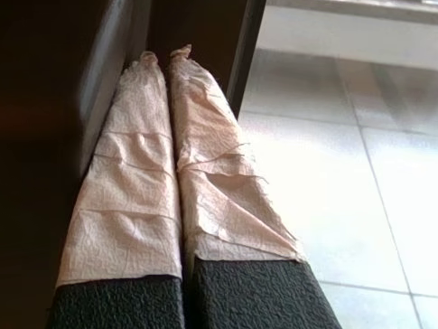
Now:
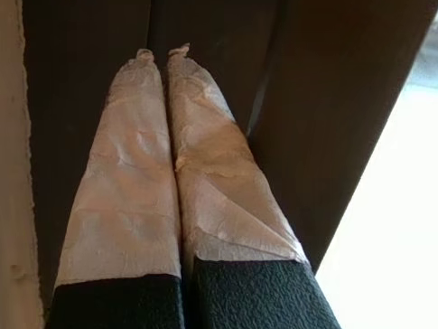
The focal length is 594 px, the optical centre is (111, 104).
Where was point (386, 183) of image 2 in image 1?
[333, 216]
